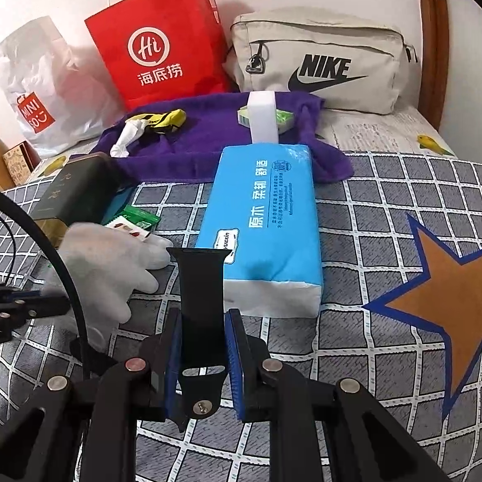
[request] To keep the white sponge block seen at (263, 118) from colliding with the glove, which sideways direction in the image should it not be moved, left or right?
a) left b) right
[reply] a) left
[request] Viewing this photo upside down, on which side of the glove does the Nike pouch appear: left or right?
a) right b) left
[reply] b) left
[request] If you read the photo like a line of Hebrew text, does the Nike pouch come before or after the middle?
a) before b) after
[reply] a) before
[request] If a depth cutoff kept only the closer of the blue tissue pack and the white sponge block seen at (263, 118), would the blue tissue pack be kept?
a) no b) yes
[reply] b) yes
